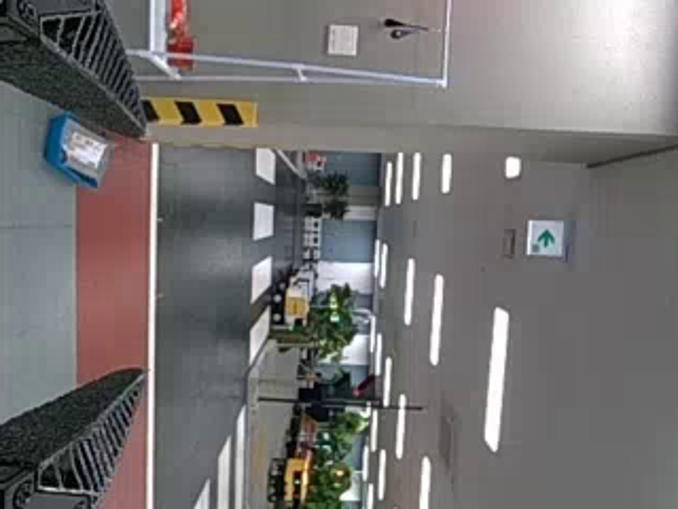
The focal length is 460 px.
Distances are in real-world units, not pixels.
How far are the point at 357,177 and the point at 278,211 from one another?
598.3cm

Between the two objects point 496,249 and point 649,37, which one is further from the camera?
point 496,249

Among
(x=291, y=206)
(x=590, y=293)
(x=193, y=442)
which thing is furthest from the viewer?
(x=291, y=206)

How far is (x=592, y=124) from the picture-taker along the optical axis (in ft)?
6.510

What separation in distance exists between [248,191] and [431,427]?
4.166 m

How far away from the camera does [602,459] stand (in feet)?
8.293

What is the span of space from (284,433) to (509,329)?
28.227 feet

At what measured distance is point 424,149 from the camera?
2.606m

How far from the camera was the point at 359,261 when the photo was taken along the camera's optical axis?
14.981 m

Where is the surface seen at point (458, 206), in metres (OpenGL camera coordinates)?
(1.488, 0.596, -5.771)

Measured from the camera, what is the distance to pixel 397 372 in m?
9.739

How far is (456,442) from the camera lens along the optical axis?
528.3 centimetres

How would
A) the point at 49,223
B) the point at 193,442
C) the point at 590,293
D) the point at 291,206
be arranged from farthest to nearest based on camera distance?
the point at 291,206
the point at 193,442
the point at 590,293
the point at 49,223

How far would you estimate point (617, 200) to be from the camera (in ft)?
8.230

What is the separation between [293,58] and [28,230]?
1268mm

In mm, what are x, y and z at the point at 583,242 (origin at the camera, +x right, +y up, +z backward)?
(1487, 71, -2821)

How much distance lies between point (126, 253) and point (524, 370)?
2954mm

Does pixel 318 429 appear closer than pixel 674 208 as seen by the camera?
No

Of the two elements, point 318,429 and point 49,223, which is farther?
point 318,429

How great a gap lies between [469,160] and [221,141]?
3622 millimetres

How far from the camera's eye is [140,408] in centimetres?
285.5

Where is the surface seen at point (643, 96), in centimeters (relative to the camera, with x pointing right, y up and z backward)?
(130.2, 67.8, -198.3)

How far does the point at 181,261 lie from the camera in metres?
3.541
